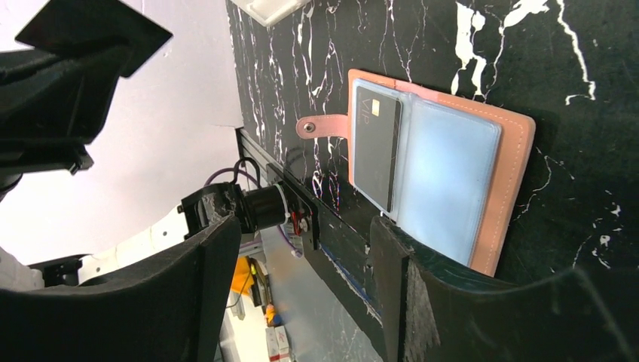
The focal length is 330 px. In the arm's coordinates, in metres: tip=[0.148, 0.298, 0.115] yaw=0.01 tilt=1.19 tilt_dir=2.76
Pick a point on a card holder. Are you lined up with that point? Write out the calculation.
Card holder: at (316, 126)
Where the gripper would land if it went straight down: (455, 183)
Offset right in the picture ~ -0.153 m
Offset up in the picture ~ -0.012 m (measured in the arm's xy plane; from this camera angle, the point appears above the landing spot)
Picture right, in the arm's axes = (cos(yaw), sin(yaw)) = (cos(0.01), sin(0.01)) = (1.000, 0.010)
Picture up, in the arm's axes = (-sin(yaw), cos(yaw)) = (-0.010, 1.000)
Move = offset right * picture right + offset up * picture up = -0.153 * (1.000, 0.010) + (-0.012) * (-0.010, 1.000) = (-0.153, -0.014) m
Target = tip + move = (0.148, 0.298) + (-0.153, -0.014) = (-0.005, 0.284) m
Distance to move = sqrt((-0.153)**2 + (-0.014)**2) = 0.154 m
Lined up (within 0.02 m)? 0.154 >= 0.02, so no
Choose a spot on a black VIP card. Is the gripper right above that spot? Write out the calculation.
Black VIP card: at (378, 108)
Where the gripper would land if it went straight down: (455, 183)
Offset right in the picture ~ -0.076 m
Offset up in the picture ~ 0.023 m
Picture right, in the arm's axes = (cos(yaw), sin(yaw)) = (cos(0.01), sin(0.01)) = (1.000, 0.010)
Picture up, in the arm's axes = (-sin(yaw), cos(yaw)) = (-0.010, 1.000)
Move = offset right * picture right + offset up * picture up = -0.076 * (1.000, 0.010) + 0.023 * (-0.010, 1.000) = (-0.076, 0.022) m
Target = tip + move = (0.148, 0.298) + (-0.076, 0.022) = (0.072, 0.320) m
Distance to move = sqrt((-0.076)**2 + 0.022**2) = 0.079 m
Lined up (within 0.02 m)? 0.079 >= 0.02, so no
